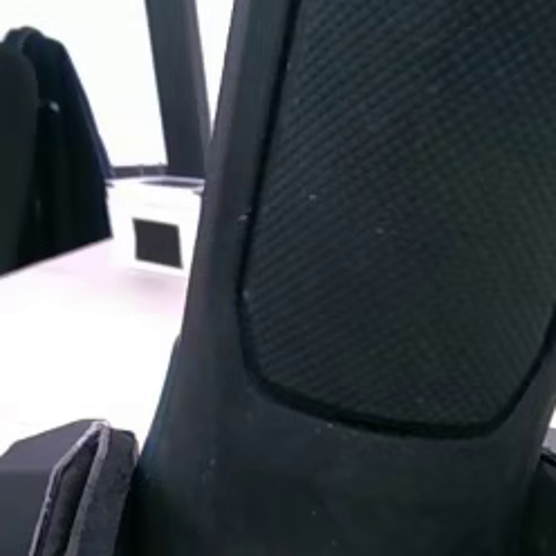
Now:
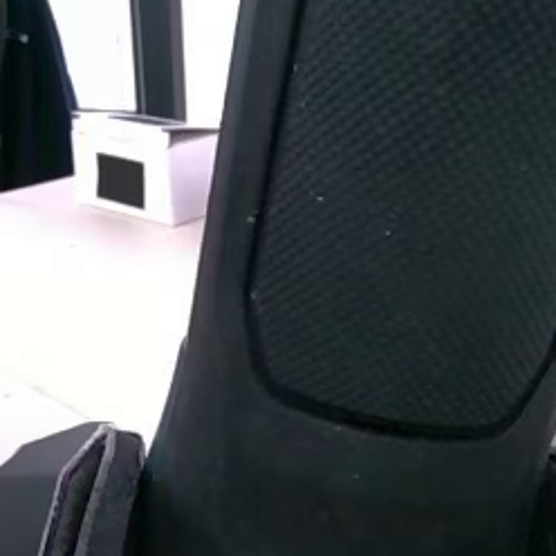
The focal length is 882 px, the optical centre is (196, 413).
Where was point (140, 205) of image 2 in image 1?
[177, 265]
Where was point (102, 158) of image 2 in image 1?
[138, 222]
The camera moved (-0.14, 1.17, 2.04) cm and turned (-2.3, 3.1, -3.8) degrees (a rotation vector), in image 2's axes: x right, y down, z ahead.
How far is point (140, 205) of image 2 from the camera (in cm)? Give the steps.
In image 1: (177, 265)
Lens distortion: small
Without the rotation = (177, 265) rotated by (2.3, -3.1, 3.8) degrees = (140, 225)
Disparity in y = 225 - 205 = 20 px
Pixels from centre = 225 - 413 = -188 px
Depth = (focal length * move down - pixels from centre * move ahead) / disparity = (882 * 1.17 - (-188) * 2.04) / 20 = (1031.94 - (-383.52)) / 20 = 1415.46 / 20 = 70.8 cm
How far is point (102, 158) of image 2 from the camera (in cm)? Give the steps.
In image 1: (138, 222)
Lens distortion: small
Without the rotation = (138, 222) rotated by (2.3, -3.1, 3.8) degrees = (103, 179)
Disparity in y = 179 - 158 = 21 px
Pixels from centre = 179 - 413 = -234 px
Depth = (focal length * move down - pixels from centre * move ahead) / disparity = (882 * 1.17 - (-234) * 2.04) / 21 = (1031.94 - (-477.36)) / 21 = 1509.3 / 21 = 71.9 cm
